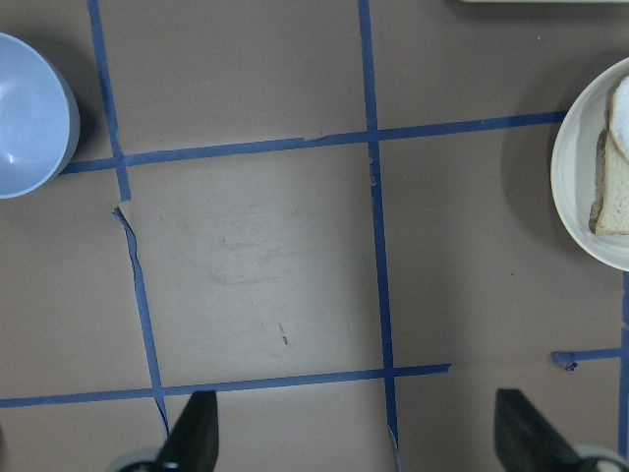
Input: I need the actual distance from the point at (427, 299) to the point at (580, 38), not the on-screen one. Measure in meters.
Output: 0.276 meters
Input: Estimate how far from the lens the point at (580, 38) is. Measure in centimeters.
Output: 40.8 centimeters
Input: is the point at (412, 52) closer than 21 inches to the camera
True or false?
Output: true
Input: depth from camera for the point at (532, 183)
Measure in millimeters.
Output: 433 millimeters
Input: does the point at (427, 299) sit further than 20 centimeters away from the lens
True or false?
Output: true
